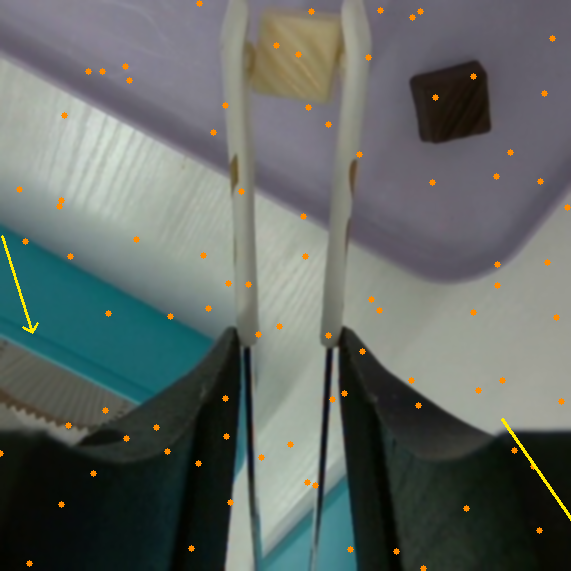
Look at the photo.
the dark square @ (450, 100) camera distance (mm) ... 185
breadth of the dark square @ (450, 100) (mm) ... 27
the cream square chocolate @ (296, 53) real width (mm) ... 24
